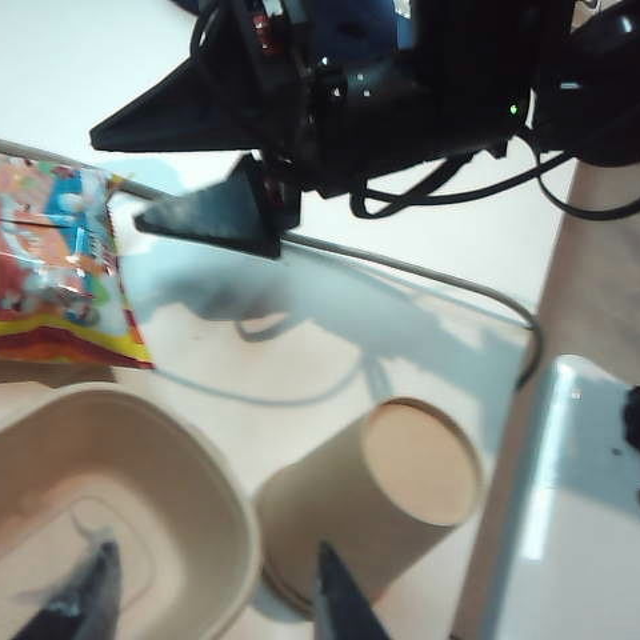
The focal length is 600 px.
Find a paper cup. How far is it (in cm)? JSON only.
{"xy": [394, 480], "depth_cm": 22.5}
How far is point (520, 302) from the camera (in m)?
0.488
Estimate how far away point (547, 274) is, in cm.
52.8
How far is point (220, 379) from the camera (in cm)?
34.3
